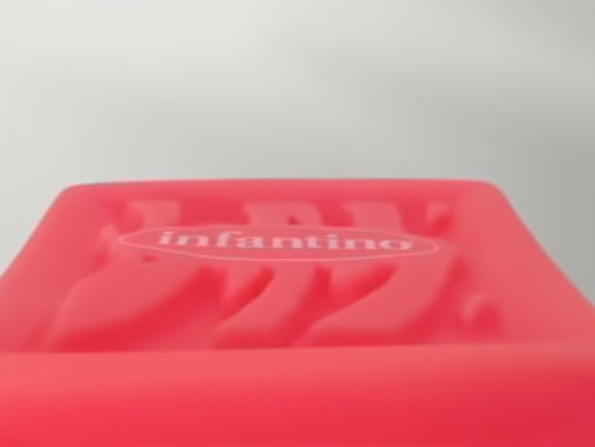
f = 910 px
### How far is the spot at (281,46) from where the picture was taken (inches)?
I'd estimate 9.9 inches.

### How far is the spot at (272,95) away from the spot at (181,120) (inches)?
1.0 inches or so.

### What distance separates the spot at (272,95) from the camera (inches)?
Somewhere near 10.0 inches.

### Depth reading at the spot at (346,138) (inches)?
It's roughly 10.2 inches from the lens.

